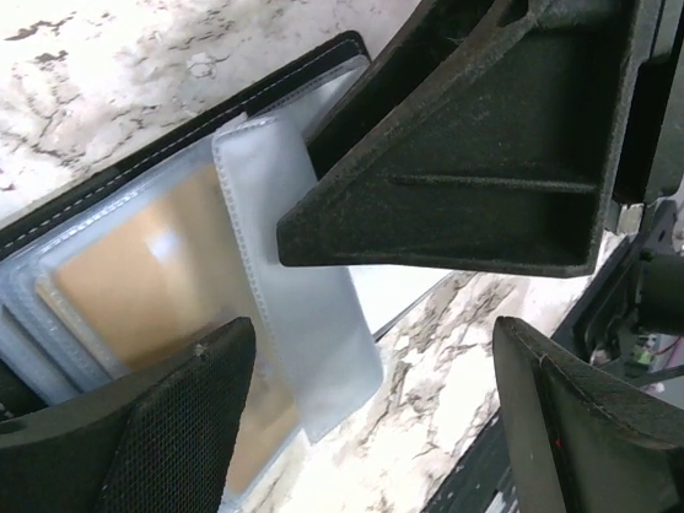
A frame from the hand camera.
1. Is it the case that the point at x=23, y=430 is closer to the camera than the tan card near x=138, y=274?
Yes
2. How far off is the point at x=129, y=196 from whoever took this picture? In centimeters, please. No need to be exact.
~14 centimeters
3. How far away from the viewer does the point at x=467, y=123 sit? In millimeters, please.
~123 millimeters
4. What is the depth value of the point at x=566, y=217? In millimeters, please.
~129 millimeters
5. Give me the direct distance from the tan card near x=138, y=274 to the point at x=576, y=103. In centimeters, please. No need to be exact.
~11 centimeters
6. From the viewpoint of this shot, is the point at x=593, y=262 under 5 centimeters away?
No
